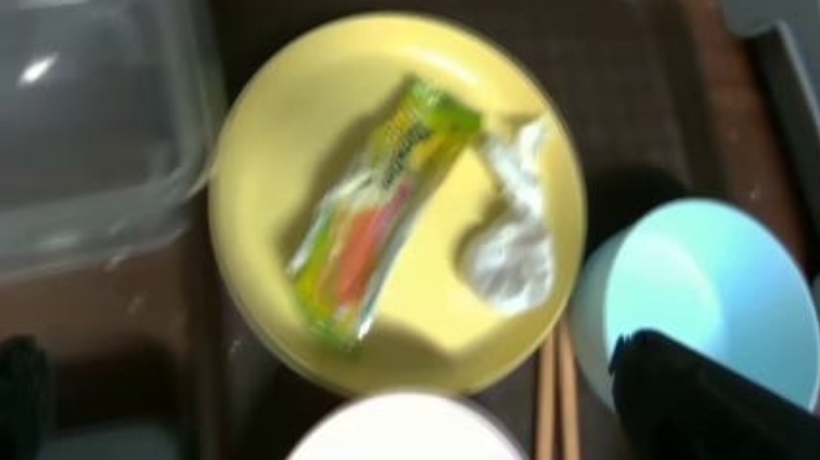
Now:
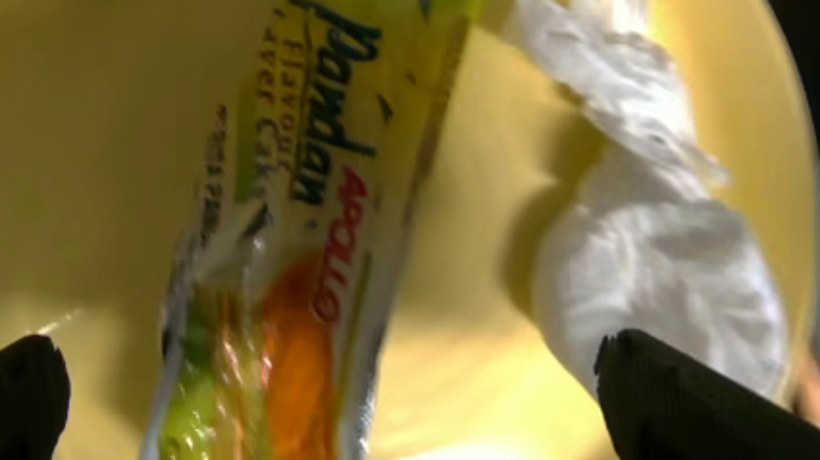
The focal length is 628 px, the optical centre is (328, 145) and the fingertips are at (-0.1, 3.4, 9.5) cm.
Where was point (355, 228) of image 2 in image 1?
[398, 205]
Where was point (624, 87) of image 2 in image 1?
[520, 185]
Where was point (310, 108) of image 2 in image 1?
[398, 152]
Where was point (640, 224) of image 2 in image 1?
[511, 232]
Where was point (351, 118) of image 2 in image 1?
[411, 160]
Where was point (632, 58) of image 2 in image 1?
[526, 175]
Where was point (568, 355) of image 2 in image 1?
[472, 283]
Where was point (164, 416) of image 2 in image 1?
[307, 246]
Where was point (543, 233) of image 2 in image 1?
[471, 238]
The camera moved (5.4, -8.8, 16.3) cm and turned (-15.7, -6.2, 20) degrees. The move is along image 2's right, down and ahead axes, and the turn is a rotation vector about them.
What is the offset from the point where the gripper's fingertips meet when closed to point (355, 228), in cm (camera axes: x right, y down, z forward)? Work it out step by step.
Same point in image 1: (398, 205)
Lens distortion: small
Corrected for the turn = (398, 205) rotated by (15.7, 6.2, -20) degrees = (455, -7)
Parallax in y = -7 − 228 = -235 px
Pixels from centre = -7 − 145 = -152 px
Depth = (focal length × move down − pixels from centre × move ahead) / parallax = (628 × (-8.8) − (-152) × 16.3) / (-235) = (-5526.4 − (-2477.6)) / (-235) = -3048.8 / (-235) = 13.0 cm
Right of the camera = (x − centre x) × depth / focal length = (355 − 328) × 13.0 / 628 = 0.6 cm
Down from the camera = (y − centre y) × depth / focal length = (228 − 145) × 13.0 / 628 = 1.7 cm
From the fingertips = (right, down, depth) − fingertips = (0.6, 1.7, 13.0) − (-0.1, 3.4, 9.5) = (0.7, -1.7, 3.5) cm
Between the fingers? no
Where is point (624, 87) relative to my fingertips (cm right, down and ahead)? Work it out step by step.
Same point in image 1: (520, 185)
Lens distortion: small
Corrected for the turn = (520, 185) rotated by (15.7, 6.2, -20) degrees = (576, -75)
Parallax in y = -75 − 87 = -162 px
Pixels from centre = -75 − 145 = -220 px
Depth = (focal length × move down − pixels from centre × move ahead) / parallax = (628 × (-8.8) − (-220) × 16.3) / (-162) = (-5526.4 − (-3586)) / (-162) = -1940.4 / (-162) = 12.0 cm
Right of the camera = (x − centre x) × depth / focal length = (624 − 328) × 12.0 / 628 = 5.7 cm
Down from the camera = (y − centre y) × depth / focal length = (87 − 145) × 12.0 / 628 = -1.1 cm
From the fingertips = (right, down, depth) − fingertips = (5.7, -1.1, 12.0) − (-0.1, 3.4, 9.5) = (5.8, -4.5, 2.5) cm
Between the fingers? no
